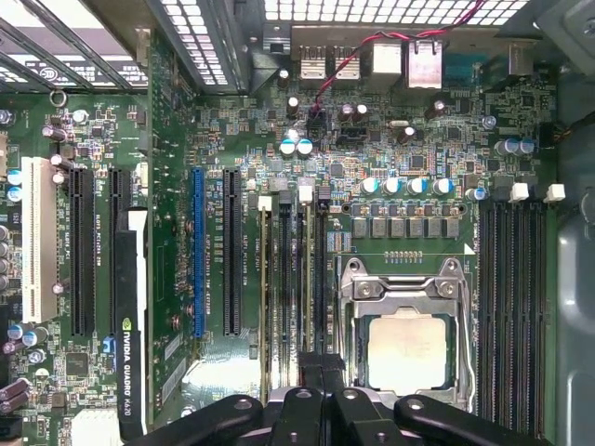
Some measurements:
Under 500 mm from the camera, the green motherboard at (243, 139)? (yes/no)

Yes.

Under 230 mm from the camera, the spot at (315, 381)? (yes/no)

Yes.

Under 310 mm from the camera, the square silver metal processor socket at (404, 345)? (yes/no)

Yes.

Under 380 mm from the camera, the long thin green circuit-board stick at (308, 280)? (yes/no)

Yes.

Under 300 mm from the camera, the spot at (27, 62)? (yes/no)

Yes.

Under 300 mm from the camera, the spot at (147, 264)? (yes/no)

Yes.

